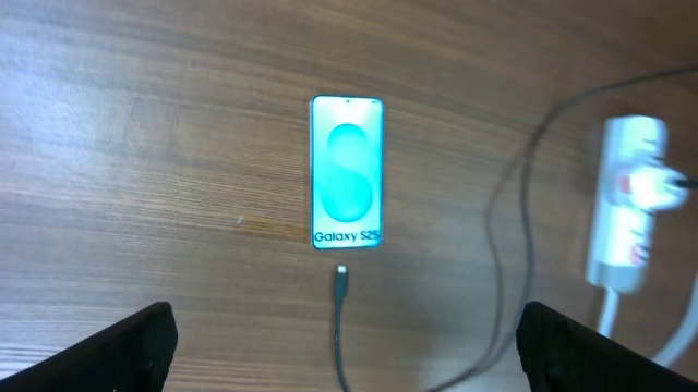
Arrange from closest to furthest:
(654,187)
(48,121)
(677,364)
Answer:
1. (48,121)
2. (654,187)
3. (677,364)

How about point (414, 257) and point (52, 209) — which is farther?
point (414, 257)

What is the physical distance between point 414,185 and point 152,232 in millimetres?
251

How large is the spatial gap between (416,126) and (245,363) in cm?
28.6

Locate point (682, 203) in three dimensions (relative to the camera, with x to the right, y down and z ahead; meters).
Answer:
(0.434, 0.008, 0.457)

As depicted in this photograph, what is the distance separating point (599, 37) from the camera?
407mm

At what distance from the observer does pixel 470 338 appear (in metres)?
0.40

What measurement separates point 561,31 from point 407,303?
34.9cm

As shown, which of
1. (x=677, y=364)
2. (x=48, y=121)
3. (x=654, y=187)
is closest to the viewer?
(x=48, y=121)

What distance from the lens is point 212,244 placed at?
0.32m

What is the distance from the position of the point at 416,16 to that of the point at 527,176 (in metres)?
0.21

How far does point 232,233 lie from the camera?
1.067ft

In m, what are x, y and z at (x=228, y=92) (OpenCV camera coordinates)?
(-0.109, -0.094, 0.316)

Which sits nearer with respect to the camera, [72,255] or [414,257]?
[72,255]

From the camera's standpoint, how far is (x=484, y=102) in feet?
1.24

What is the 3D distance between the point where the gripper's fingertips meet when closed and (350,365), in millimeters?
302

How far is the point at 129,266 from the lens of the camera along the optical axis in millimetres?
306

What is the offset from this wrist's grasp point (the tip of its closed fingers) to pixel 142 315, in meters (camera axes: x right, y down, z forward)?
(-0.048, -0.006, -0.013)

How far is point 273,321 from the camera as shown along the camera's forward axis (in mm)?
341

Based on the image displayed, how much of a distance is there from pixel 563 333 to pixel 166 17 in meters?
0.35

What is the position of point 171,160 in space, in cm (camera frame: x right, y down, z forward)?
(-15.6, -3.2, 30.8)

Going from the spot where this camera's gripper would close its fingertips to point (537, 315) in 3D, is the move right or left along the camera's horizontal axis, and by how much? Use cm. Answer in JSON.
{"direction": "right", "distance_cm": 4.7}

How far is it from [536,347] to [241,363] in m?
0.32

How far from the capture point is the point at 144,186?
305 millimetres

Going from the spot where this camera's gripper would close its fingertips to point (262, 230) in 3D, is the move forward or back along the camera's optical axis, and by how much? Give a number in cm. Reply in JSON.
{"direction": "forward", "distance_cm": 23.6}

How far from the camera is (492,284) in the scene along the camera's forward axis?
39.7 cm

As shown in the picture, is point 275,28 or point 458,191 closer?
point 275,28
